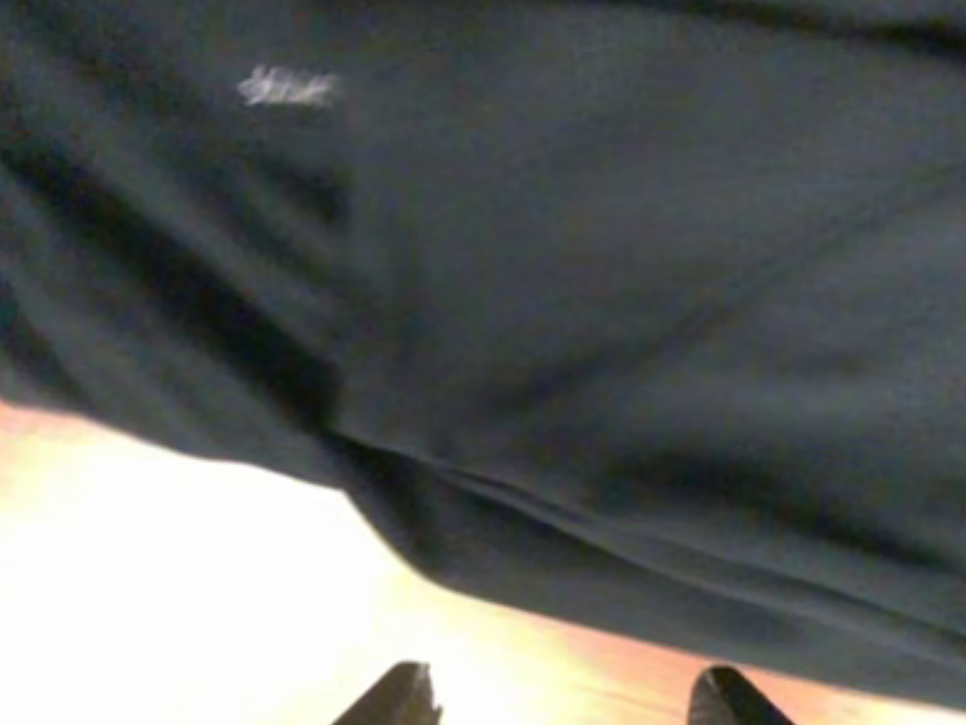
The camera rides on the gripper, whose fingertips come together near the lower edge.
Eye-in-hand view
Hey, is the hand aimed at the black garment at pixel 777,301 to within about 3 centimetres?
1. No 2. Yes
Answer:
1
